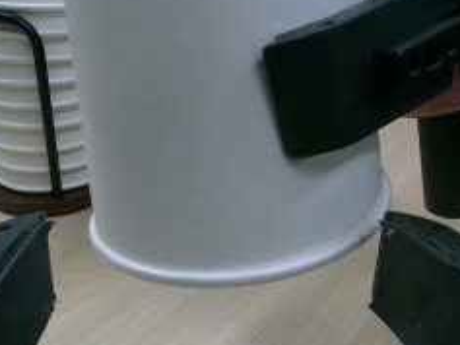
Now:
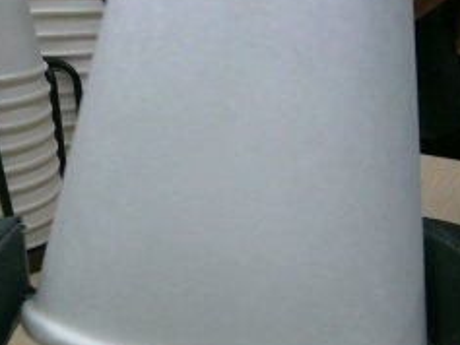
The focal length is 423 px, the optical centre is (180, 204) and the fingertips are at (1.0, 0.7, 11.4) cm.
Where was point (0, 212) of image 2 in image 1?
[44, 148]
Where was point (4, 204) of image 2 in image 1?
[49, 141]
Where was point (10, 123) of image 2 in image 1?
[62, 55]
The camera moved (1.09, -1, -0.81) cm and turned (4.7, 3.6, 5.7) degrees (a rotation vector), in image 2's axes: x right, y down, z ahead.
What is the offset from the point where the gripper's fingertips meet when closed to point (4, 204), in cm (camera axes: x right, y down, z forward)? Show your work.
Match in image 1: (49, 141)
Lens distortion: small, but the point shifts too little to triangulate reliably
Estimated depth ~ 26.7 cm
Right of the camera = (x - centre x) * depth / focal length = (4 - 180) * 26.7 / 423 = -11.1 cm
Down from the camera = (y - centre y) * depth / focal length = (204 - 204) * 26.7 / 423 = 0.0 cm
From the fingertips = (right, down, depth) - fingertips = (-11.1, 0.0, 26.7) - (1.0, 0.7, 11.4) = (-12.1, -0.7, 15.3) cm
Would the fingertips close on that exact spot? no
